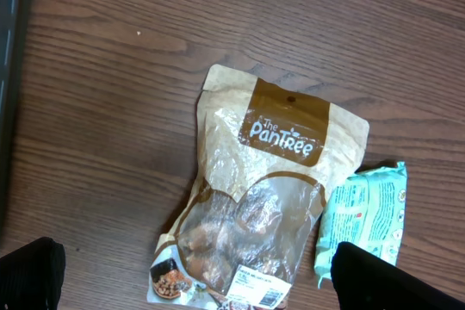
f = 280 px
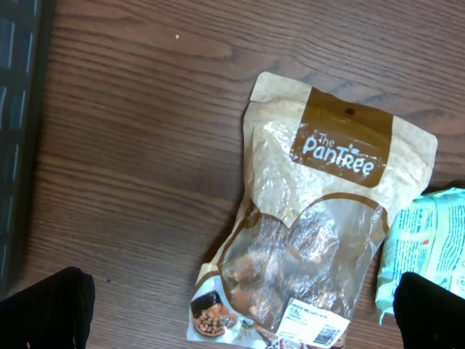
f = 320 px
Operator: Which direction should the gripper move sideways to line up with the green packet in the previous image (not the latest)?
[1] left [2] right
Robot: 2
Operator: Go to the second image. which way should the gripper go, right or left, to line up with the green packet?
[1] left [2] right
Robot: 2
